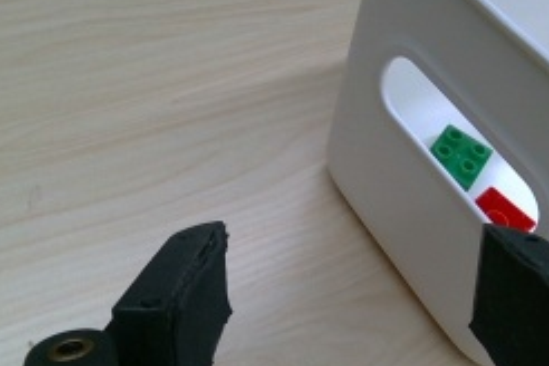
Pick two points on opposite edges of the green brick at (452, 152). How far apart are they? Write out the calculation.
Physical span ≈ 3.1 cm
Opposite edges: (435, 141), (480, 171)
Apparent span = √((480 - 435)² + (171 - 141)²) = 54 px
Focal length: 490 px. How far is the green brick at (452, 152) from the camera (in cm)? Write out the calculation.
Depth = focal length × physical span / apparent span = 490 × 3.1 / 54 = 28.1 cm
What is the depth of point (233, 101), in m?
0.309
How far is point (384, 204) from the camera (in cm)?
23.4
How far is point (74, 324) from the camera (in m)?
0.218
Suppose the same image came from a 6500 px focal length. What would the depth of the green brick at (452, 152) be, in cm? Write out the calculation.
Depth = focal length × physical span / apparent span = 6500 × 3.1 / 54 = 373.1 cm
